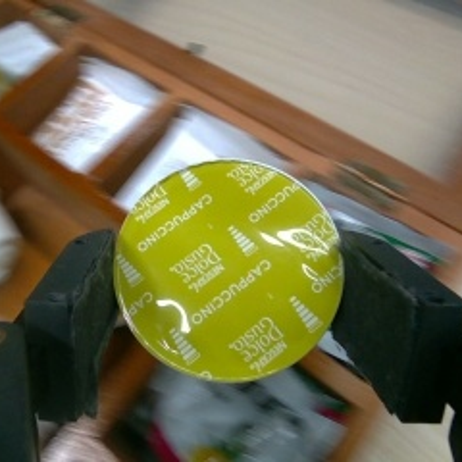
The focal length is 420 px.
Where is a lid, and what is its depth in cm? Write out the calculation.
Position in the image: (228, 274)
Endpoints: (116, 270), (341, 270)
Size in pixels = 341 - 116 = 225 px
Real size ≈ 4.4 cm
Distance = focal length · real size / size in pixels = 420 · 4.4 / 225 = 8.2 cm
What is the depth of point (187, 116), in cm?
18.1
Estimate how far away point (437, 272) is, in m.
0.140
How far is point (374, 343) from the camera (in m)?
0.075
